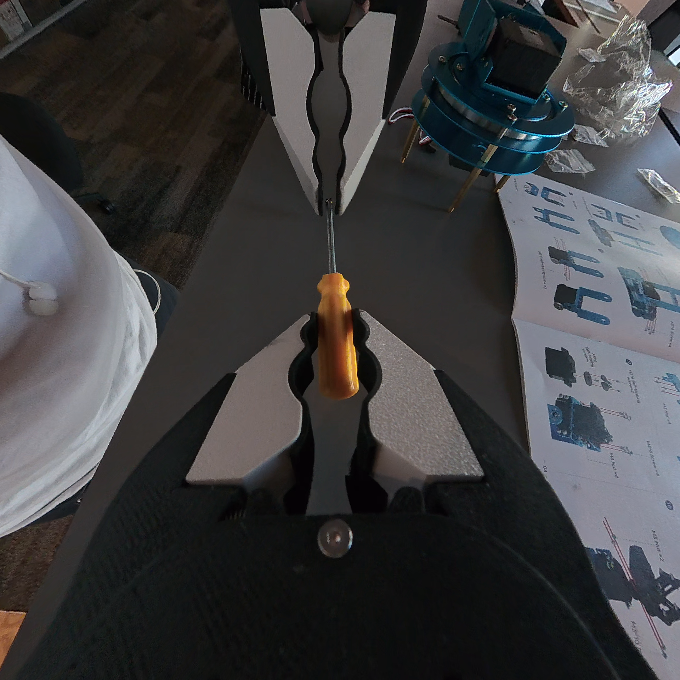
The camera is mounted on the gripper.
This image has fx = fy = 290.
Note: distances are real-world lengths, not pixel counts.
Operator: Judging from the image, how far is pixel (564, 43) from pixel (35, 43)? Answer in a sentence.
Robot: Measured in 3D, the distance from pixel (564, 43) to pixel (35, 43) is 324.0 cm.
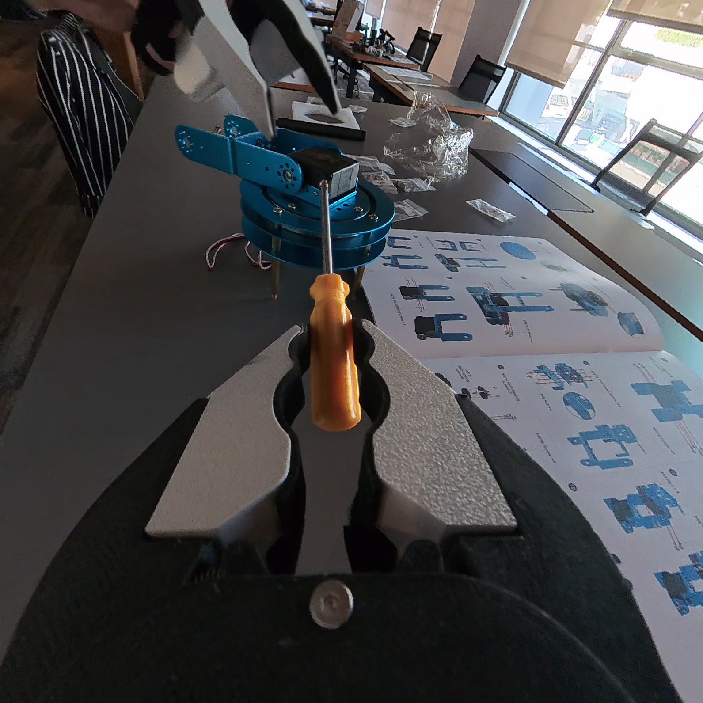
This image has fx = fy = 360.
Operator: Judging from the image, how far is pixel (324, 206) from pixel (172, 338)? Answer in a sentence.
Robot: Measured in 3D, the distance from pixel (324, 206) to pixel (172, 338) is 14.6 cm.
